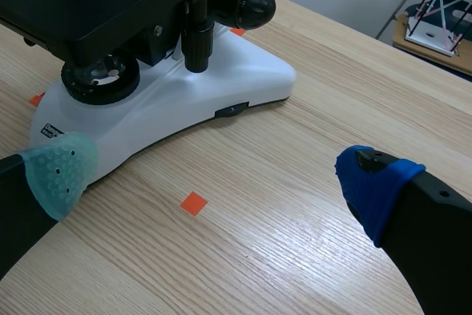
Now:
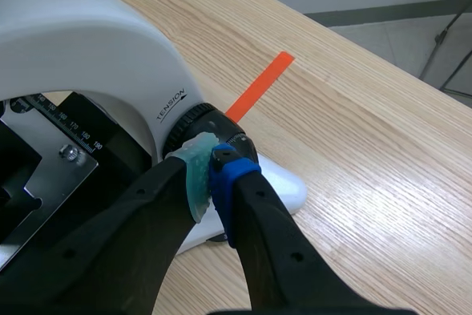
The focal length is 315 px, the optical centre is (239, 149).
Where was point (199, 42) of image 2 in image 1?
out of view
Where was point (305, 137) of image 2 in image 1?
[282, 59]
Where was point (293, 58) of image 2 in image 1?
hidden
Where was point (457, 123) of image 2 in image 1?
[388, 56]
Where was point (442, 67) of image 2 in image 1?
hidden
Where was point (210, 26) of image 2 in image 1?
out of view
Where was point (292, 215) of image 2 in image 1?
[282, 106]
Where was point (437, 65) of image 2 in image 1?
hidden
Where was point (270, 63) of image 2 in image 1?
hidden
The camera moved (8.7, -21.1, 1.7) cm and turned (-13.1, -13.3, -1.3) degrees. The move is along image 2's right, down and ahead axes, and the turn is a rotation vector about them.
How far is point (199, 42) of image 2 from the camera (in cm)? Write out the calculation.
Match in image 1: out of view, so can't triangulate
Depth by eye ≈ 43.0 cm
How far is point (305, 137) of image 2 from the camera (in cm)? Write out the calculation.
Match in image 1: (282, 59)
Lens distortion: small
Without the rotation = (282, 59) rotated by (13.1, 13.3, 1.3) degrees = (373, -34)
Shift in y = -34 - 137 = -171 px
Pixels from centre = -34 - 149 = -183 px
Depth = (focal length * move down - pixels from centre * move ahead) / shift = (315 * (-21.1) - (-183) * 1.7) / (-171) = (-6646.5 - (-311.1)) / (-171) = -6335.4 / (-171) = 37.0 cm
